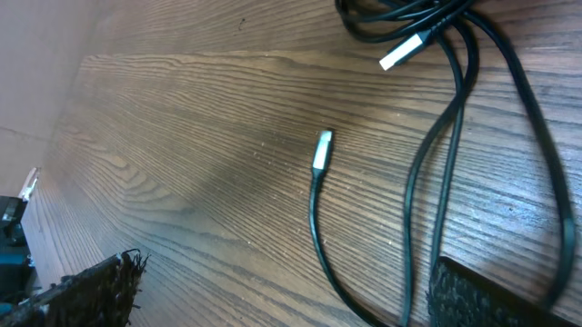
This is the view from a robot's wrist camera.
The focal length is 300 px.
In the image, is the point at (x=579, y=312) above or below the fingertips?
below

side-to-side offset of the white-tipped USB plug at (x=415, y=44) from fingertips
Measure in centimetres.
7.8 centimetres right

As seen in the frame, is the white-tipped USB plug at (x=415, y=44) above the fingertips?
yes

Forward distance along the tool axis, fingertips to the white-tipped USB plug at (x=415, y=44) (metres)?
0.125 metres

